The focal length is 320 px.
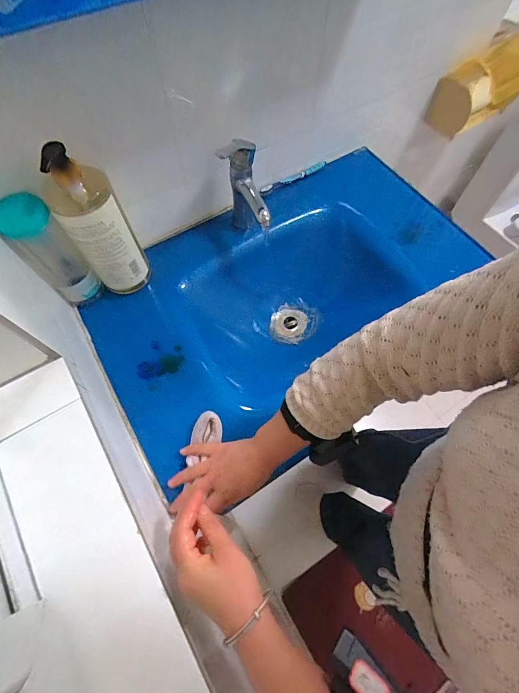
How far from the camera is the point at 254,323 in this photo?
0.75 m

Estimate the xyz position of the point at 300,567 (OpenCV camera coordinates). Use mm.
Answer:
(138, 745, 1090)

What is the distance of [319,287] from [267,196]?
0.796 ft

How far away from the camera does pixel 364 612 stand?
1.04m

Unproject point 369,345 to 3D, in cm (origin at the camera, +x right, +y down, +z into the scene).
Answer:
(11.5, -0.1, 33.6)

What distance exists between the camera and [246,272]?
745 mm

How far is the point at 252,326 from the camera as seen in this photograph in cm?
74.7

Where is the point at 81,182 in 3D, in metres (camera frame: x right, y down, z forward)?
(-0.256, -0.236, 0.465)

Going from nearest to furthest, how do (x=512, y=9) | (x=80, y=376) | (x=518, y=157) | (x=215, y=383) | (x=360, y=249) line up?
(x=80, y=376), (x=215, y=383), (x=360, y=249), (x=512, y=9), (x=518, y=157)

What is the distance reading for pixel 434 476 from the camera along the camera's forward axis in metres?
0.37

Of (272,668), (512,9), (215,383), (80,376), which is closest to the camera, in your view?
(272,668)

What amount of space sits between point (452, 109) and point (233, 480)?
1009mm

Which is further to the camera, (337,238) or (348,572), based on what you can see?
(348,572)

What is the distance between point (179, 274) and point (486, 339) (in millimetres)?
584

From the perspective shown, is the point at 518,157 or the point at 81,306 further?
the point at 518,157

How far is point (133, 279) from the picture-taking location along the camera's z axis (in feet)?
2.00

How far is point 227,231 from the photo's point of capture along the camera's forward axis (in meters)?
0.72

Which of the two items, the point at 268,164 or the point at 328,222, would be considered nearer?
the point at 328,222

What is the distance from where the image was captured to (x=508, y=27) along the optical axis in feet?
2.50

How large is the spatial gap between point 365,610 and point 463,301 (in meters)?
1.20

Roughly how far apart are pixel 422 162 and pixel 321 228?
845mm

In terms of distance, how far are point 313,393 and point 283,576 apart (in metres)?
1.00

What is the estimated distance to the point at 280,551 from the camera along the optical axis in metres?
1.11
